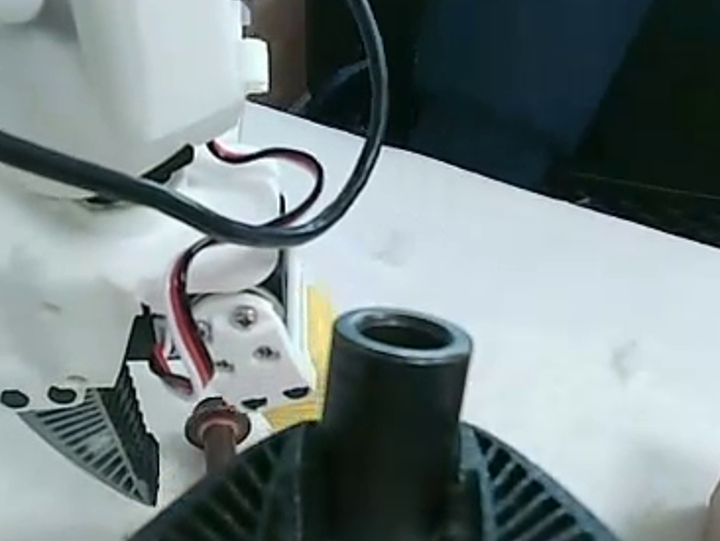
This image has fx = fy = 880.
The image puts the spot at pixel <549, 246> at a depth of 17.0 in.
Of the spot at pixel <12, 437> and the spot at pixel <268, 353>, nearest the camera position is the spot at pixel <268, 353>.
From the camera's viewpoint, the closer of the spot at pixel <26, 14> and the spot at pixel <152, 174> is the spot at pixel <26, 14>.
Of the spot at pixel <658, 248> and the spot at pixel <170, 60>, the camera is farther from the spot at pixel <658, 248>.
